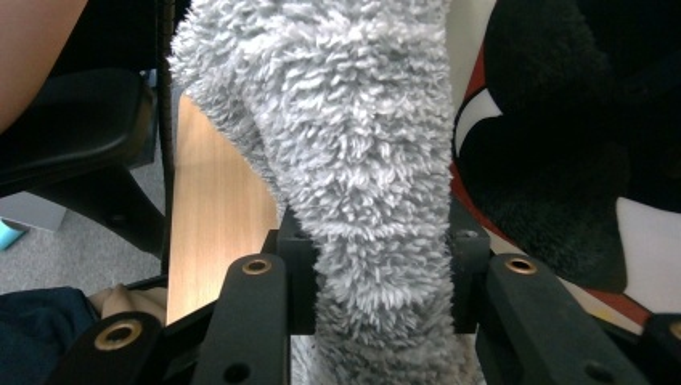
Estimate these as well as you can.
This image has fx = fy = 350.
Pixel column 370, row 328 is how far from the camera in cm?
Approx. 7.4 centimeters.
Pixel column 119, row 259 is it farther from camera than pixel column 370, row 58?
Yes.
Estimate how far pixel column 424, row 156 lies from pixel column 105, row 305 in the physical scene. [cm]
Approx. 31.3 centimeters.
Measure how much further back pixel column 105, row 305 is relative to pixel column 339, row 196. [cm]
Approx. 21.1 centimeters.
